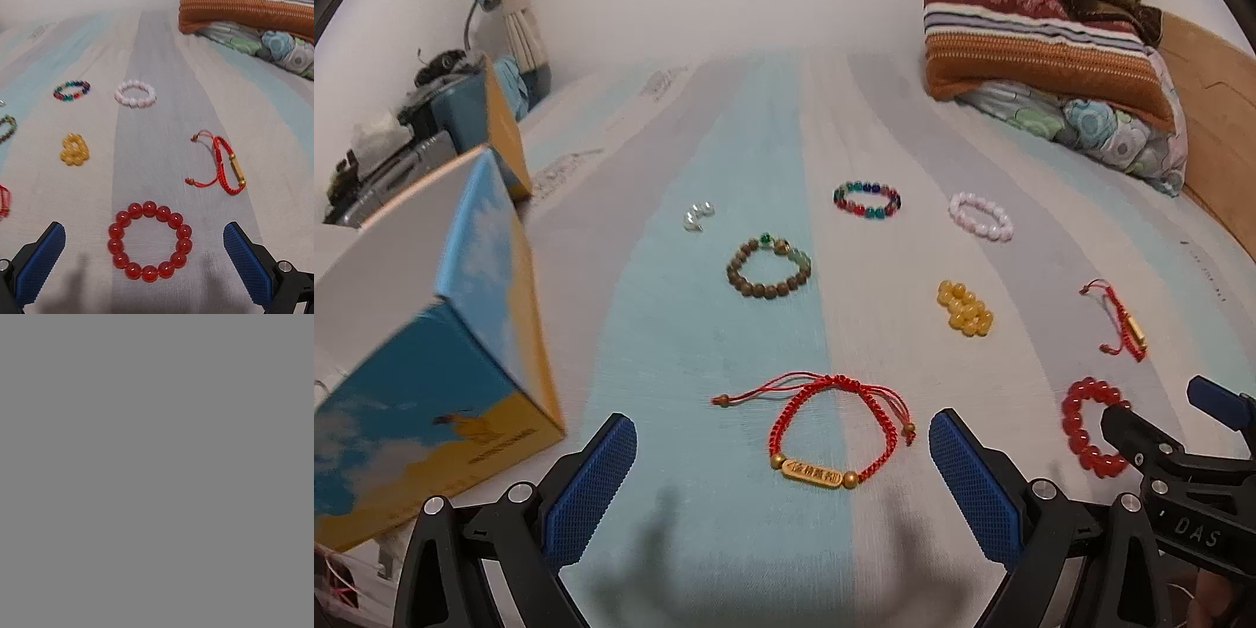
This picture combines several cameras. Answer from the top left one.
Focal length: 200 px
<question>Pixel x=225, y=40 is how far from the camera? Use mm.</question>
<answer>680 millimeters</answer>
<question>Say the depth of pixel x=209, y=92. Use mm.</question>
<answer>342 millimeters</answer>
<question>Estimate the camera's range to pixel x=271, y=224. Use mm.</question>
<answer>174 millimeters</answer>
